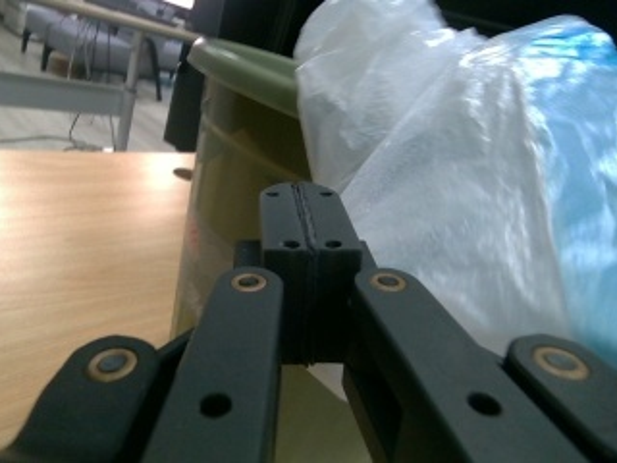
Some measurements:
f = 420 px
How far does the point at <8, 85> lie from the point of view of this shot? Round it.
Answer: 1.6 meters
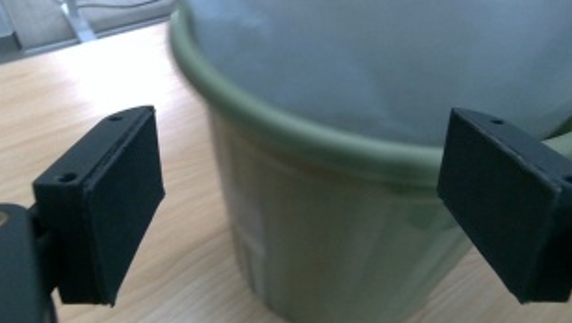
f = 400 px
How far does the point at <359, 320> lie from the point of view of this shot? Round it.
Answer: 0.3 meters
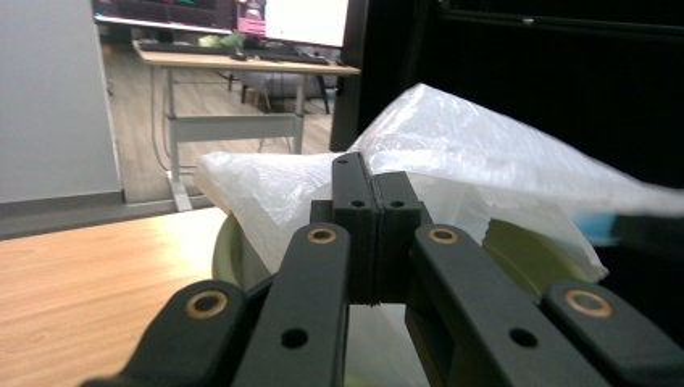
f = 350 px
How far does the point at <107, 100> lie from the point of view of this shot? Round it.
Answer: 1.6 meters
